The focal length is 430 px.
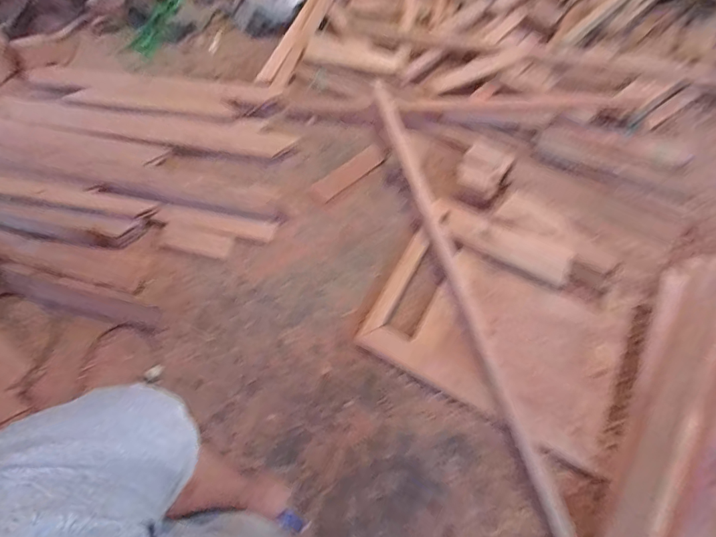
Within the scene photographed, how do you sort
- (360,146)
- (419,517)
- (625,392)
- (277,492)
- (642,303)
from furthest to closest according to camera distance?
1. (360,146)
2. (642,303)
3. (625,392)
4. (419,517)
5. (277,492)

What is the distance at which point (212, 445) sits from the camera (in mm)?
1369

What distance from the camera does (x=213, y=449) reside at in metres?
1.364

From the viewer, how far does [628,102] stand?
81.05 inches

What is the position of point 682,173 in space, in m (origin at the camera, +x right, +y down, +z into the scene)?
(1.527, -0.448, 2.031)

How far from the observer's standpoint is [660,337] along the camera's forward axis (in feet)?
5.261

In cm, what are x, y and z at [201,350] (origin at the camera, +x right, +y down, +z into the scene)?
(-55.4, 28.9, 150.8)

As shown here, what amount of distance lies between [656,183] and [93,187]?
2402 millimetres

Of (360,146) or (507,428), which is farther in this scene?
(360,146)

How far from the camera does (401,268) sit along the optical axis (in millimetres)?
1701

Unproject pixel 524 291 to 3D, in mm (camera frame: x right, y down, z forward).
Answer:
(637, 90, 1648)

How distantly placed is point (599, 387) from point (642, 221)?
0.805 m

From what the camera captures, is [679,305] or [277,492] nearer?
[277,492]

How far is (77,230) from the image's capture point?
64.27 inches

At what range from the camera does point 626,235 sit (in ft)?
5.991

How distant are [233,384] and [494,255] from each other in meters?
1.096

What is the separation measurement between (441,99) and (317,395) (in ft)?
4.932

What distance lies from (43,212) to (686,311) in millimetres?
2473

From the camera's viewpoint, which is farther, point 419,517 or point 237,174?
point 237,174

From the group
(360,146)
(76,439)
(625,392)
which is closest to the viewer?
(76,439)

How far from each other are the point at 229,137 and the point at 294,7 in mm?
953

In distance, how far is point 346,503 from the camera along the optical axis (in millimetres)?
1352

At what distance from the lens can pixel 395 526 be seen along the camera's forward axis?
134.1cm
